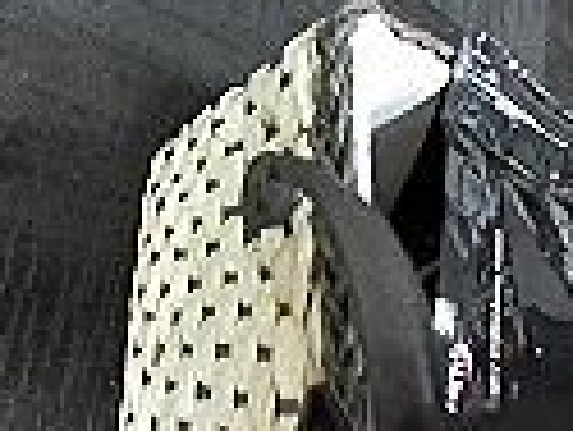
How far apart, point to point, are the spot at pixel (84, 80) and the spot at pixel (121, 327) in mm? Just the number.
222

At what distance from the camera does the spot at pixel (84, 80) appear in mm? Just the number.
358

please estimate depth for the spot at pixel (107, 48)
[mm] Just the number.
371

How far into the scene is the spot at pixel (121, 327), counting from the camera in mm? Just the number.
357

